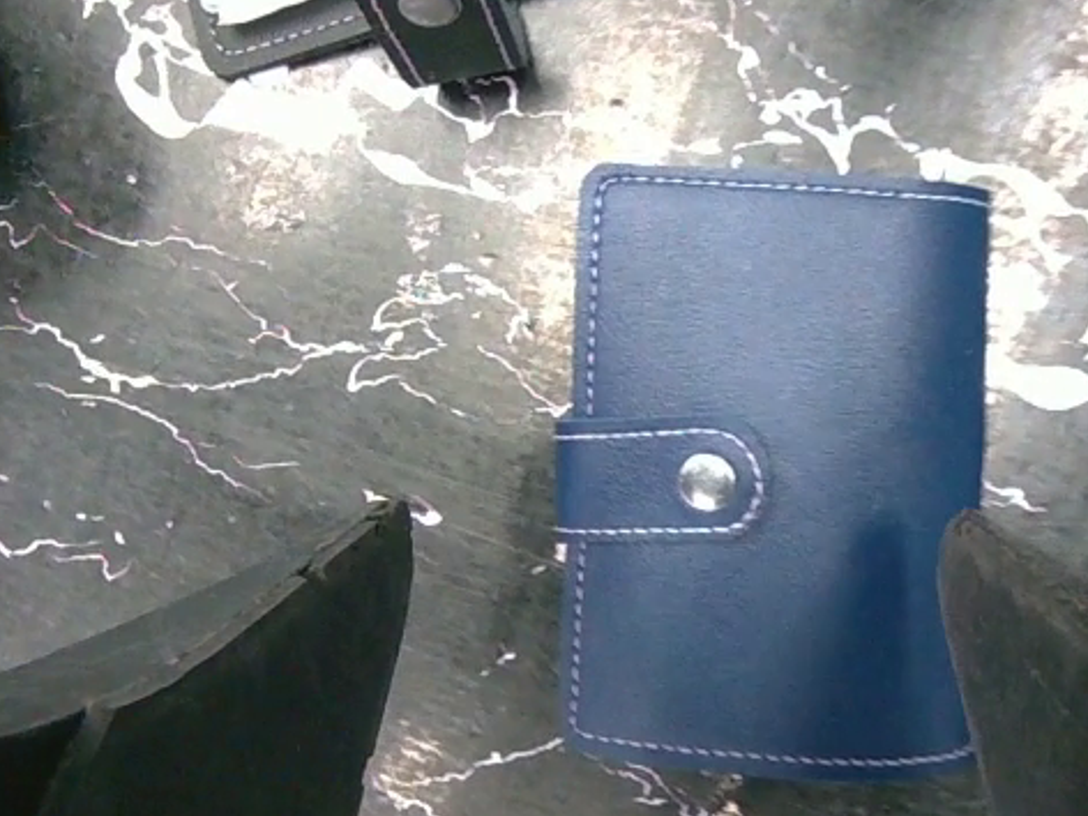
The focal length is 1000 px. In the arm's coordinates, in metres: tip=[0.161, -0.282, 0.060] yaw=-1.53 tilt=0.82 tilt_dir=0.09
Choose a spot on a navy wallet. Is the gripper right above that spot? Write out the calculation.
Navy wallet: pixel (768, 434)
Spot straight below the gripper: (680, 505)
Offset right in the image ≈ 0.015 m
Offset up in the image ≈ 0.012 m
Image right, in the arm's axes = (cos(yaw), sin(yaw)) = (cos(-1.53), sin(-1.53)) = (0.041, -0.999)
Image up, in the arm's axes = (-sin(yaw), cos(yaw)) = (0.999, 0.041)
Move = offset right · image right + offset up · image up = 0.015 · (0.041, -0.999) + 0.012 · (0.999, 0.041) = (0.013, -0.014) m
New position = tip + move = (0.161, -0.282) + (0.013, -0.014) = (0.174, -0.296) m
Distance to move = √(0.013² + (-0.014)²) = 0.019 m
Lined up (within 0.02 m)? 0.019 < 0.02, so yes
